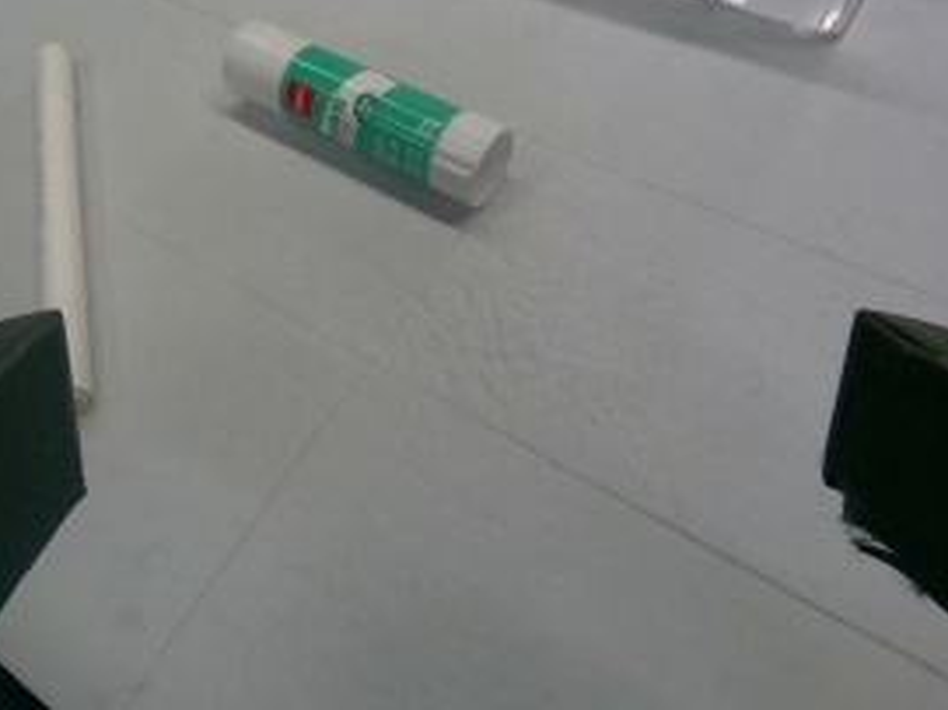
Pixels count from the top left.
1. After rotating the frame by 180°, which direction from the white stick seen at (x=64, y=271), right or left, would you look to find the glue stick seen at (x=393, y=124)?
left
2. If a scanner bar swept this photo starting at its right side, which would it pass over sooner, the glue stick seen at (x=393, y=124) or the white stick seen at (x=64, y=271)?
the glue stick
